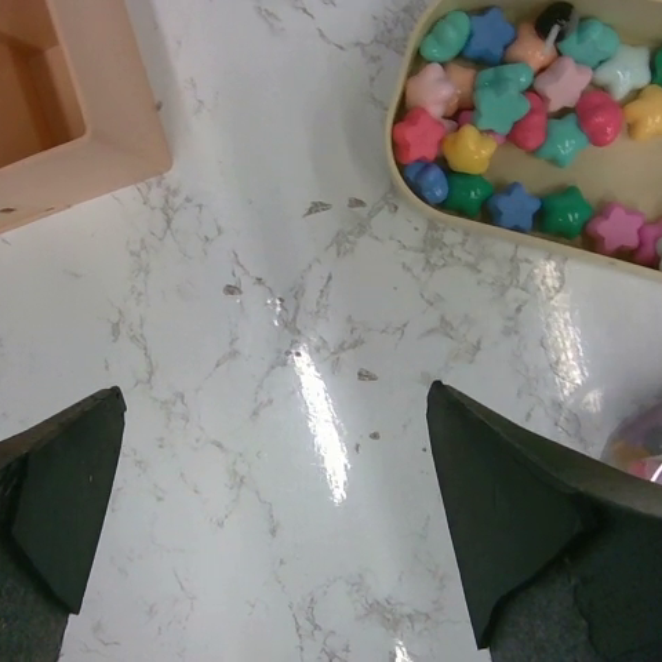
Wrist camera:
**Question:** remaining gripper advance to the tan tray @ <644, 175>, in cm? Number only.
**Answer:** 13.3

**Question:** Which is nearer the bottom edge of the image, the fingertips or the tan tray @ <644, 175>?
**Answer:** the fingertips

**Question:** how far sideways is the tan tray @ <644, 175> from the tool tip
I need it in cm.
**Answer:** right by 17.1

